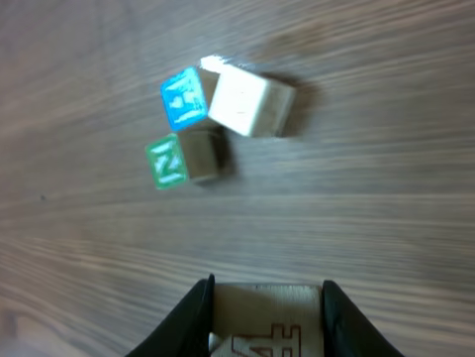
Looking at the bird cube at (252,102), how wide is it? Roughly 4.1 cm.
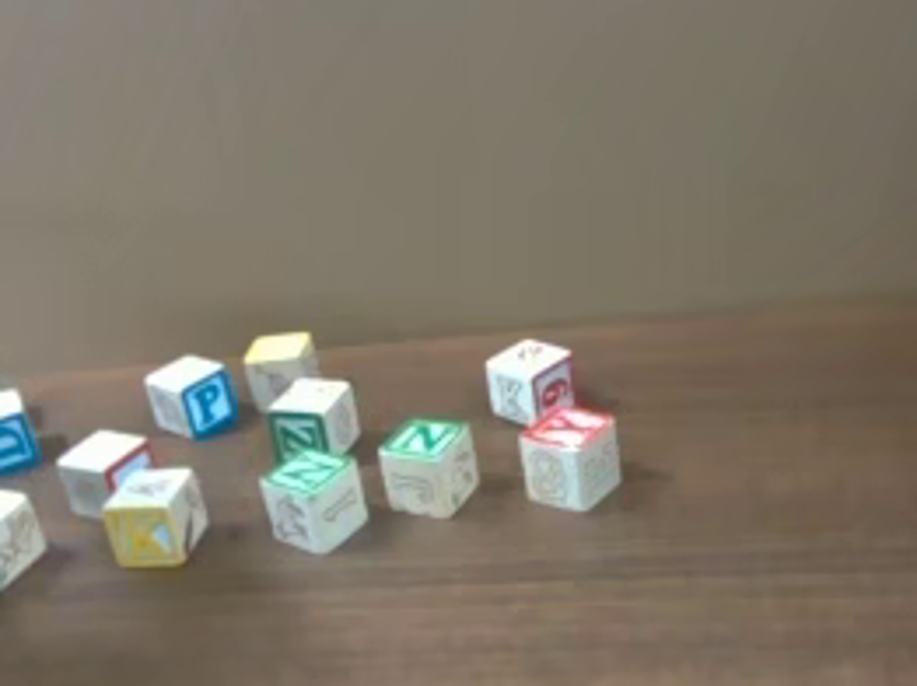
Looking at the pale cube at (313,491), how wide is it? Roughly 3.8 cm.
